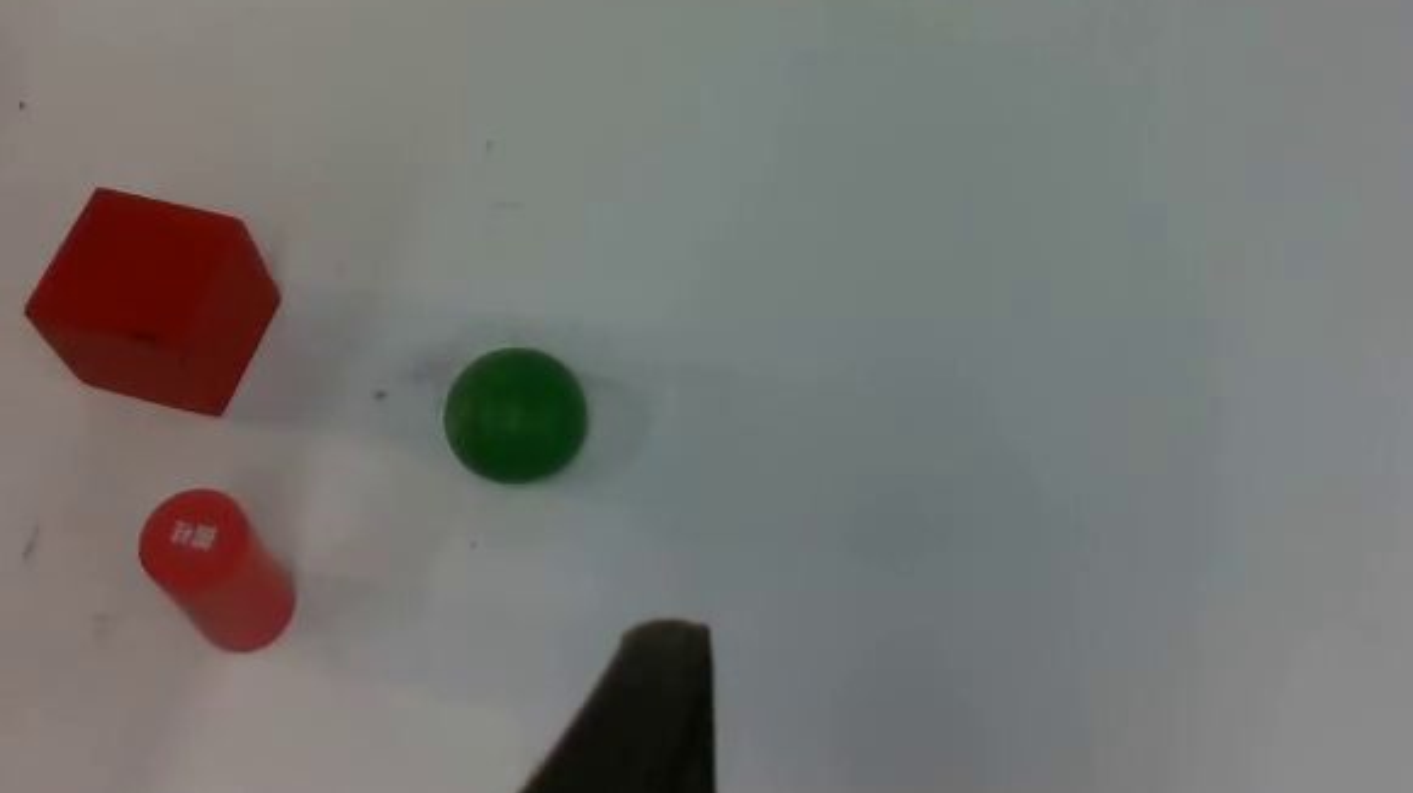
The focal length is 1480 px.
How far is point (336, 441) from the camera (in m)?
0.48
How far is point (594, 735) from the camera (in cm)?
9.5
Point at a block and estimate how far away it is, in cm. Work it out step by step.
Position in the image: (154, 302)
Endpoints: (110, 387), (200, 212)
Span in the image = √((200 − 110)² + (387 − 212)²) = 197 px
Actual span ≈ 6.5 cm
Depth = focal length × actual span ÷ span in the image = 1480 × 6.5 ÷ 197 = 48.8 cm
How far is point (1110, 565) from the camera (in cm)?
47.6
